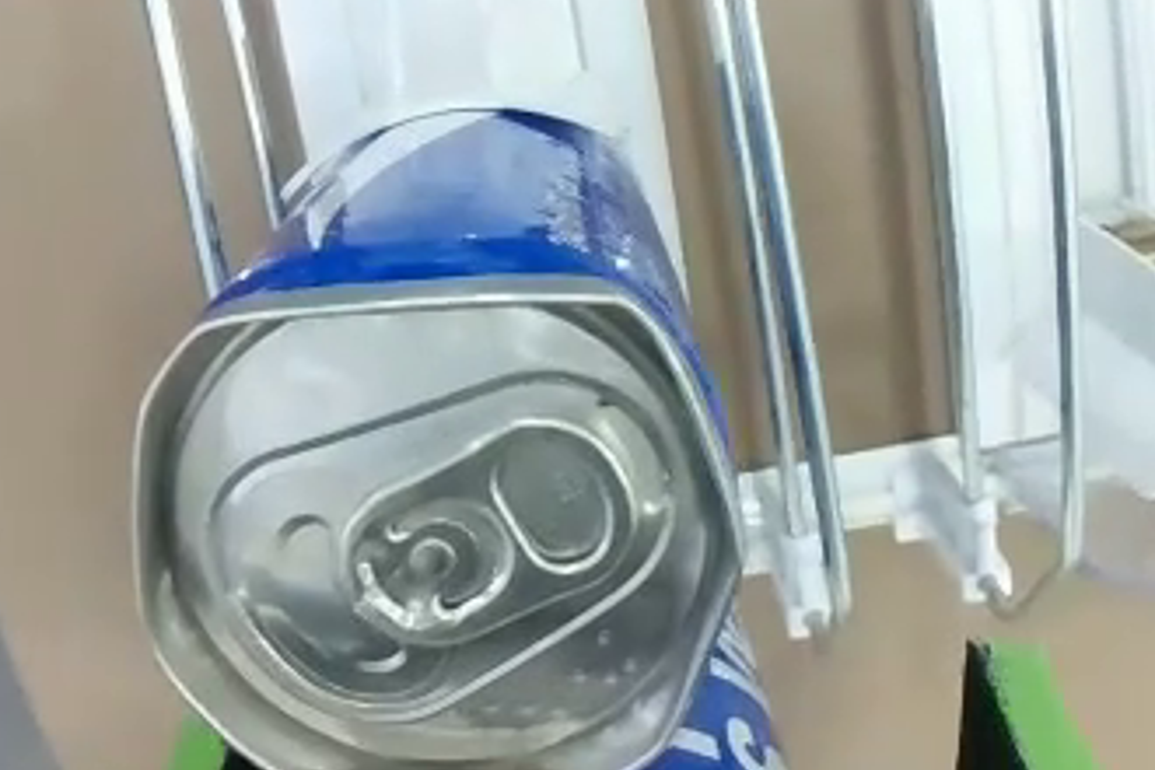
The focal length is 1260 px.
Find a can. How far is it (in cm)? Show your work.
Position in the image: (439, 498)
Opposite edges: (138, 455), (726, 455)
Apparent size = 726 − 138 = 588 px
Real size ≈ 4.7 cm
Depth = focal length × real size / apparent size = 1260 × 4.7 / 588 = 10.1 cm
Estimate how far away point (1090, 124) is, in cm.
22.9
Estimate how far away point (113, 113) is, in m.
0.228
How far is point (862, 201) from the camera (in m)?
0.236
